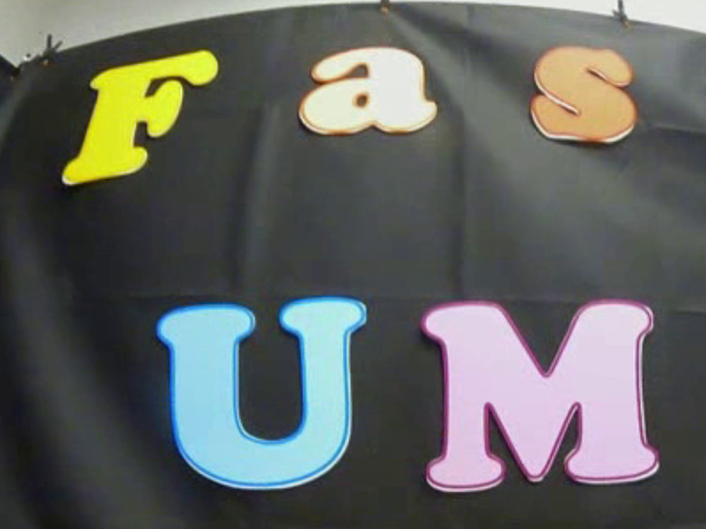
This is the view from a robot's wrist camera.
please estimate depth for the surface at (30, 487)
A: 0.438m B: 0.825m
B: 0.825m
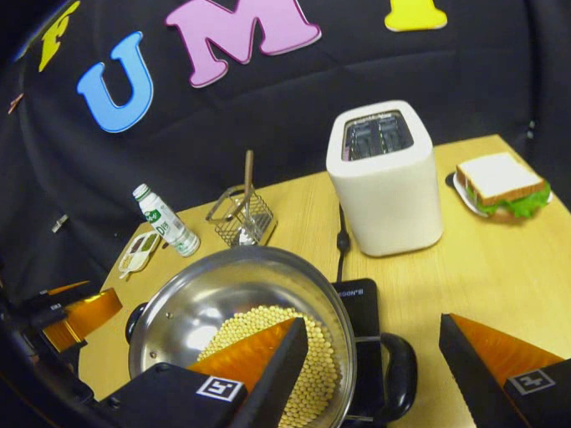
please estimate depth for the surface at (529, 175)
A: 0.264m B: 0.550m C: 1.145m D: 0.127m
A: 0.264m
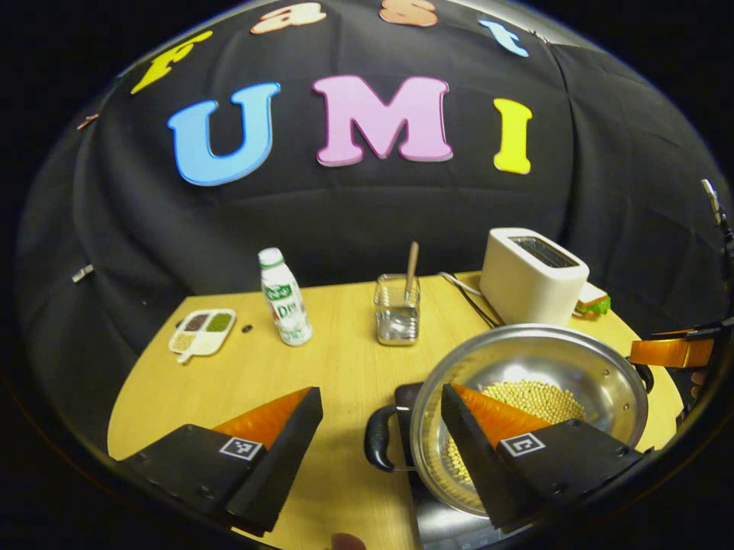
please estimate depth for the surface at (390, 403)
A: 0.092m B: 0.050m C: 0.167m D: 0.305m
D: 0.305m
